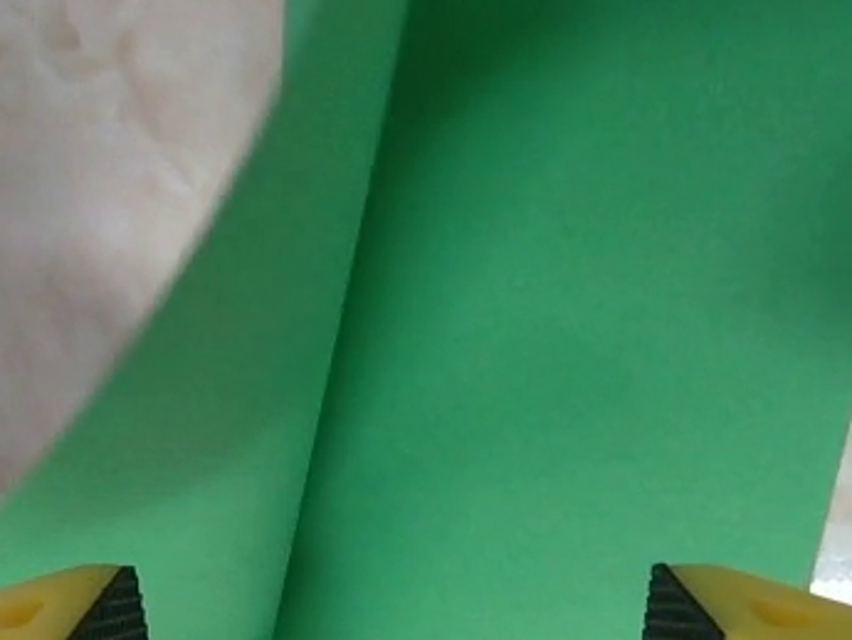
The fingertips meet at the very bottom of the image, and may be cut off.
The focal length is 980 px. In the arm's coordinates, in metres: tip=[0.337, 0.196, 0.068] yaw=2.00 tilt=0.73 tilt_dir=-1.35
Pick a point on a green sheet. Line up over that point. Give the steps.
Green sheet: pixel (579, 371)
Going straight down, the gripper lands at: (660, 410)
Error right in the image: about -0.012 m
Error up in the image: about 0.002 m
Image right, in the arm's axes = (cos(yaw), sin(yaw)) = (cos(2.00), sin(2.00)) = (-0.416, 0.909)
Image up, in the arm's axes = (-sin(yaw), cos(yaw)) = (-0.909, -0.416)
Move = error right * image right + error up * image up = -0.012 * (-0.416, 0.909) + 0.002 * (-0.909, -0.416) = (0.003, -0.012) m
Goal = tip + move = (0.337, 0.196) + (0.003, -0.012) = (0.340, 0.184) m
Distance to move = sqrt(0.003^2 + (-0.012)^2) = 0.012 m
Lined up before moving (within 0.02 m)? 0.012 < 0.02, so yes
